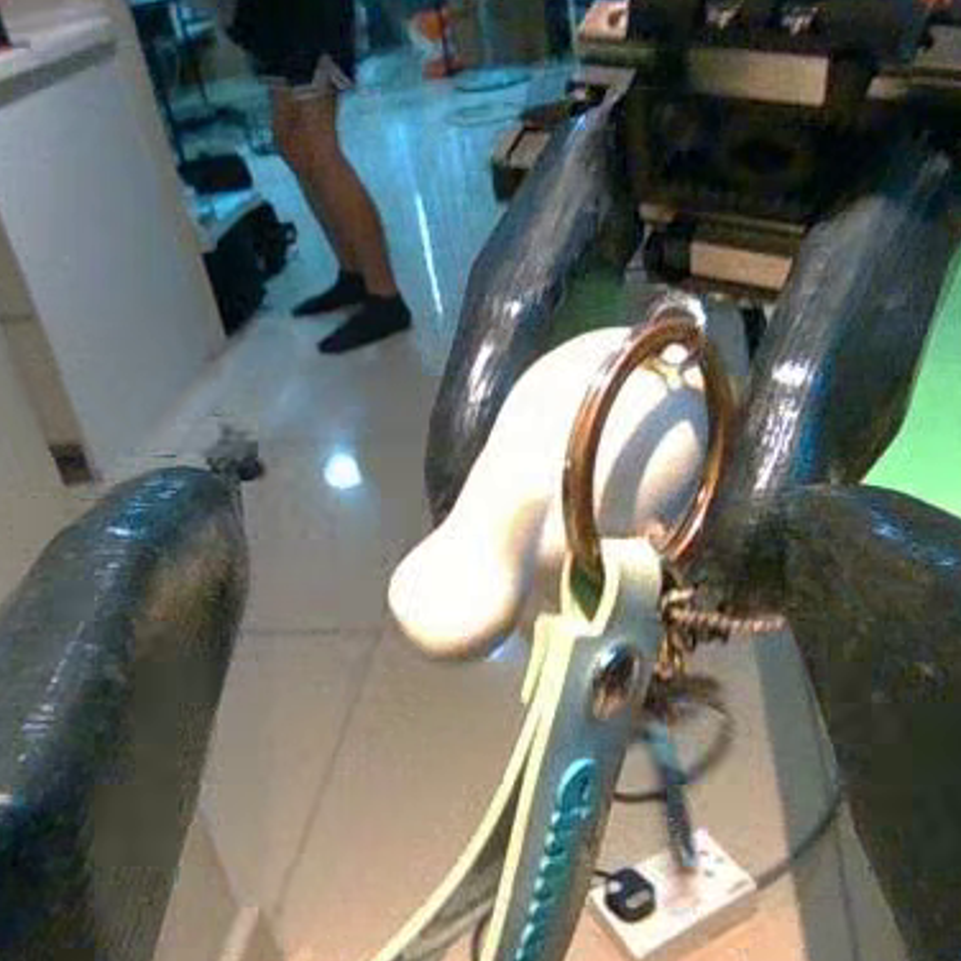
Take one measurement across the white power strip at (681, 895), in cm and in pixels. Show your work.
True size ≈ 12.9 cm
Edges: (614, 937), (734, 863)
Apparent size = √((734 − 614)² + (937 − 863)²) = 141 px
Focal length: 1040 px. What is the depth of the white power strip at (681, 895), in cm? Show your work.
Depth = focal length × true size / apparent size = 1040 × 12.9 / 141 = 95.1 cm
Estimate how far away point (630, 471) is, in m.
0.103
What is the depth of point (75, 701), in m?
0.064
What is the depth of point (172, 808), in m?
0.079
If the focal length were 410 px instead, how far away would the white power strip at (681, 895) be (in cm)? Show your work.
Depth = focal length × true size / apparent size = 410 × 12.9 / 141 = 37.5 cm
